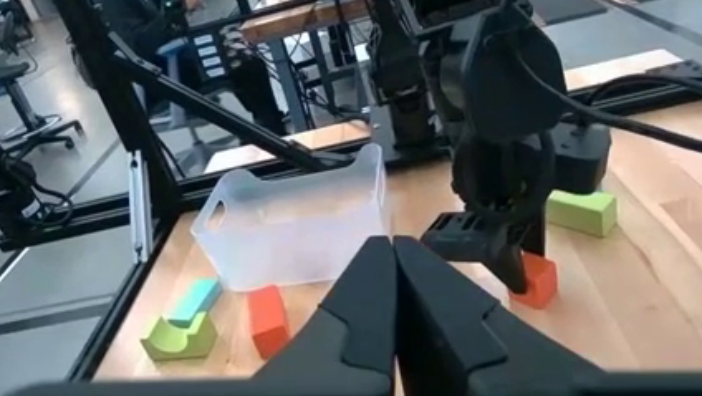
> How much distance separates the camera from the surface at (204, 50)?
199.2 cm
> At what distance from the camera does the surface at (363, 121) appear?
84.8 cm
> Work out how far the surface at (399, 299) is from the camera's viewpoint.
8.3 cm
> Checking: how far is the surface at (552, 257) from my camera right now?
49.2 cm
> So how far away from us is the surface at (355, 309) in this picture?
7.3 cm
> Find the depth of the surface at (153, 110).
70.2 cm
